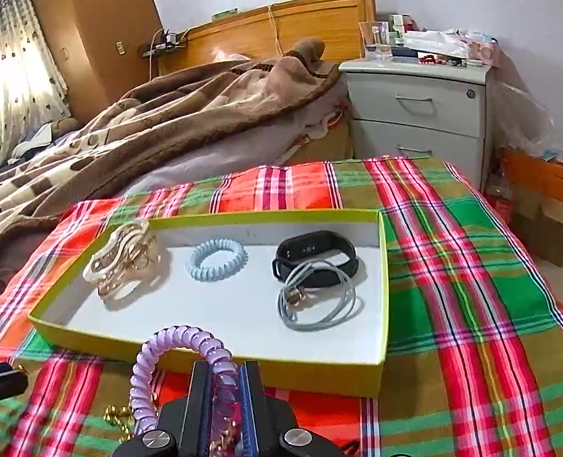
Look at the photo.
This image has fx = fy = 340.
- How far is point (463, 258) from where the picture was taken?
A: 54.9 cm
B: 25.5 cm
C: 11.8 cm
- B
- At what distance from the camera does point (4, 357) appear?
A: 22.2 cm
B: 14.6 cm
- A
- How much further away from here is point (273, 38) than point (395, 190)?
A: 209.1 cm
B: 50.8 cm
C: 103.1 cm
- C
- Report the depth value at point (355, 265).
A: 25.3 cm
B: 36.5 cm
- A
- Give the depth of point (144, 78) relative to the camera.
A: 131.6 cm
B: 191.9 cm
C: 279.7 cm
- B
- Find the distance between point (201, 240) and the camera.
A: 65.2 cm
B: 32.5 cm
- B
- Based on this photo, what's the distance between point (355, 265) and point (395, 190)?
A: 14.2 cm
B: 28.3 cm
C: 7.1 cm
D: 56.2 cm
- A
